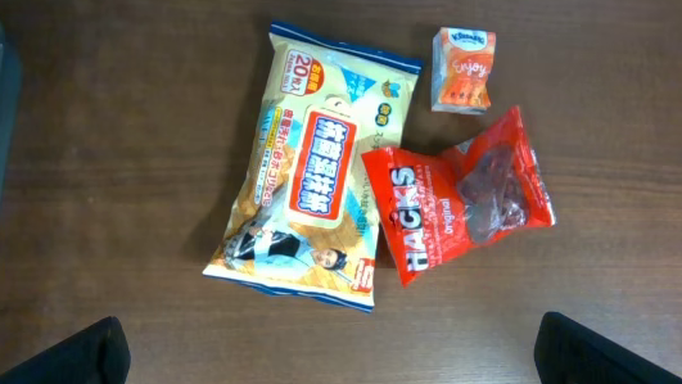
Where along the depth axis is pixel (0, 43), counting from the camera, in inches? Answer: 12.1 inches
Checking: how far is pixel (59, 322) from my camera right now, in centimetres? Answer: 32.2 centimetres
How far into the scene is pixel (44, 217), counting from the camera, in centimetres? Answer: 33.2 centimetres
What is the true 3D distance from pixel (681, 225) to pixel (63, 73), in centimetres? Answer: 59.5 centimetres
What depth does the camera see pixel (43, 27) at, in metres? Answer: 0.354 metres
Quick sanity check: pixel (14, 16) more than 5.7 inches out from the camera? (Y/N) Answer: Y
